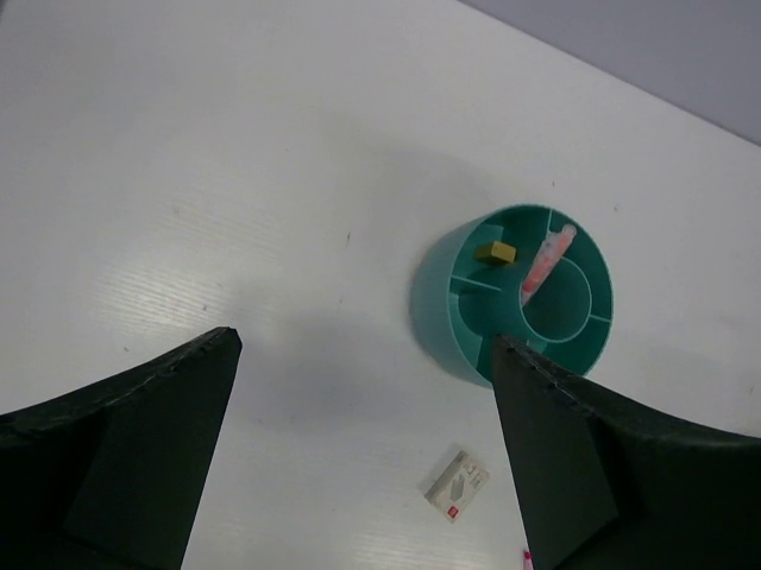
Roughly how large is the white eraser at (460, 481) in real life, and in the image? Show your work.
Actual span ≈ 5.4 cm
Opposite edges: (438, 510), (477, 461)
Span in the image = √((477 − 438)² + (510 − 461)²) = 63 px
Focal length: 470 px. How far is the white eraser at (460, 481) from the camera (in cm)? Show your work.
Depth = focal length × actual span / span in the image = 470 × 5.4 / 63 = 40.3 cm
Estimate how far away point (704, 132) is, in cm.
54.9
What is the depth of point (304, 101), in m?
0.41
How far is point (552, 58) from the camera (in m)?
0.49
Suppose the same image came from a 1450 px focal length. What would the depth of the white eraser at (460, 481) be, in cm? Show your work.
Depth = focal length × actual span / span in the image = 1450 × 5.4 / 63 = 124.3 cm
